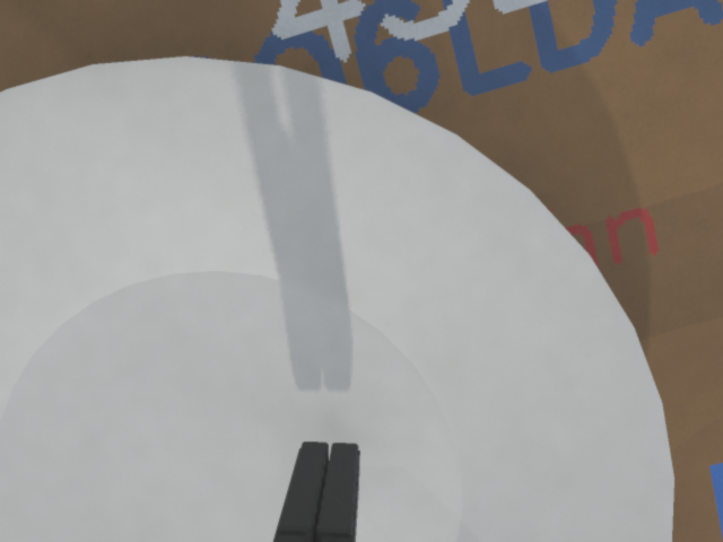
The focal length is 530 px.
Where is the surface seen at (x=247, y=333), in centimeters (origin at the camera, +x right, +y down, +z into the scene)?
(-2.9, 1.6, 13.6)

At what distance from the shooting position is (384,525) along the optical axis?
0.479ft

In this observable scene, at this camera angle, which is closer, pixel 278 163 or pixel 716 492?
pixel 278 163

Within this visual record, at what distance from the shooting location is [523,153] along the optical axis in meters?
0.130

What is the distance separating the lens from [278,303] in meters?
0.135

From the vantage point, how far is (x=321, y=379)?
13.8 centimetres

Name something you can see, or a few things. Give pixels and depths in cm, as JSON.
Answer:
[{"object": "plate", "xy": [297, 316], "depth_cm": 13.5}]

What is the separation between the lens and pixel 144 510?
0.147 m

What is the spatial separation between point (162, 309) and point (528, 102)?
10.4cm

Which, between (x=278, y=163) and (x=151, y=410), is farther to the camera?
(x=151, y=410)

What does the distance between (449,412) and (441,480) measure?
0.020 metres

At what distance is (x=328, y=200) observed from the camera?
12.1 cm

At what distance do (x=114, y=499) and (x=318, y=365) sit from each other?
70 millimetres

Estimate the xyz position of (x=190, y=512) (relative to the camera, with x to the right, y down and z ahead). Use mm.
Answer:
(-47, 67, 147)

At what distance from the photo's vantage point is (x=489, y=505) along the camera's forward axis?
0.141m

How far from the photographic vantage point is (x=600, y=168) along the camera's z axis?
130 mm

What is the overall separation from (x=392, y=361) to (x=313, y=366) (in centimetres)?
2.1
